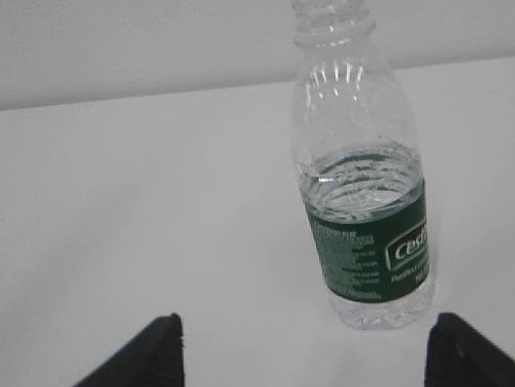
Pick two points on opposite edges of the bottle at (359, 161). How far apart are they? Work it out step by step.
Real size: about 5.7 cm
Endpoints: (297, 172), (418, 151)
Size in the image = sqrt((418 - 297)^2 + (172 - 151)^2) = 123 px
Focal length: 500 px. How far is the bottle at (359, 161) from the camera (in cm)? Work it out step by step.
Depth = focal length * real size / size in the image = 500 * 5.7 / 123 = 23.2 cm
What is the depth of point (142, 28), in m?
0.60
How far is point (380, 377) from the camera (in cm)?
25.1
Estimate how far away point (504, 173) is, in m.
0.36
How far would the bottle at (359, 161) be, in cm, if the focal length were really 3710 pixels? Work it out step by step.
Depth = focal length * real size / size in the image = 3710 * 5.7 / 123 = 171.9 cm
